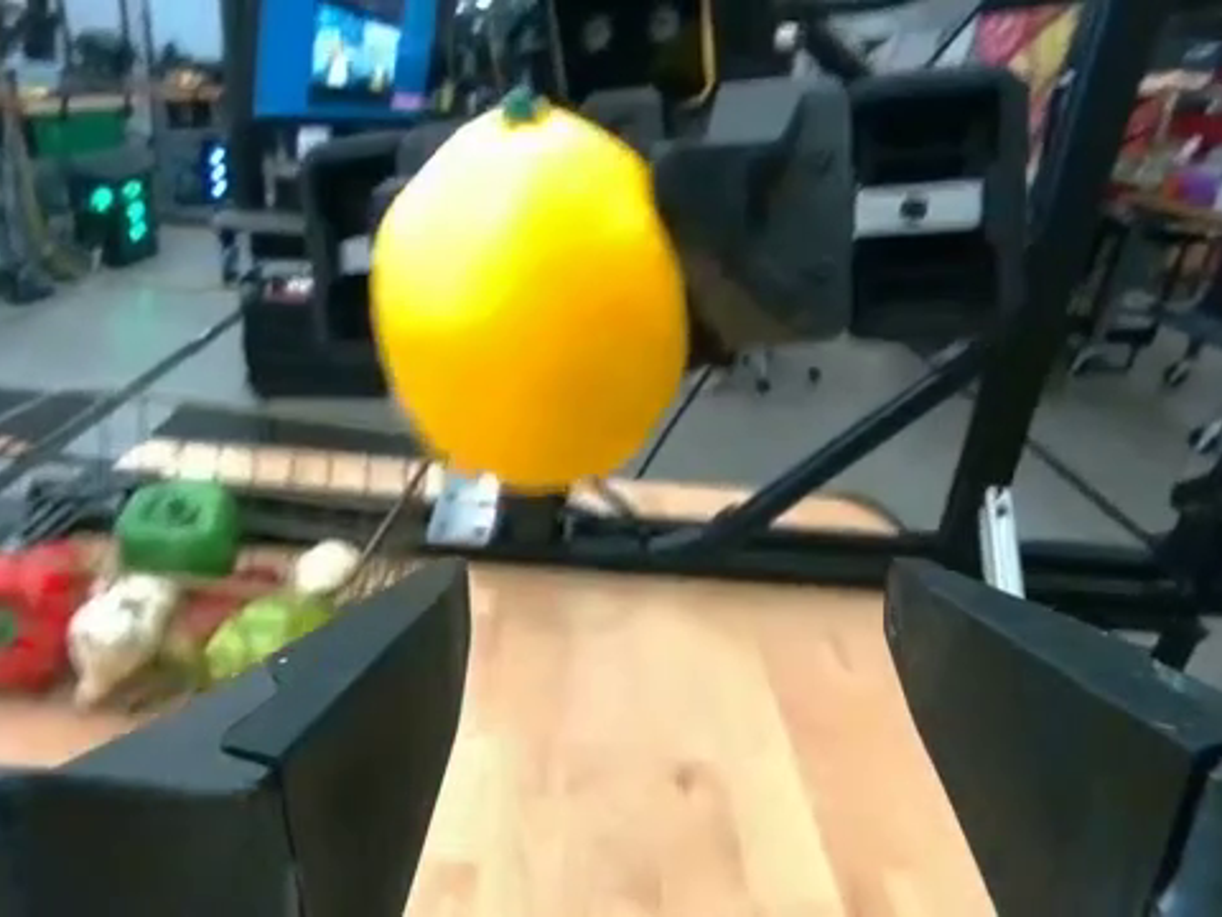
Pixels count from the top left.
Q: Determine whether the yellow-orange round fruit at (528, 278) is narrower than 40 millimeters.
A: nope
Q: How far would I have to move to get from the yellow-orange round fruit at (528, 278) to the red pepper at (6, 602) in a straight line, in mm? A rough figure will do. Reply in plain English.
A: My estimate is 494 millimeters.
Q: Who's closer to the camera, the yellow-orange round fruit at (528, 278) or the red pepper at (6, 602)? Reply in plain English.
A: That's the yellow-orange round fruit.
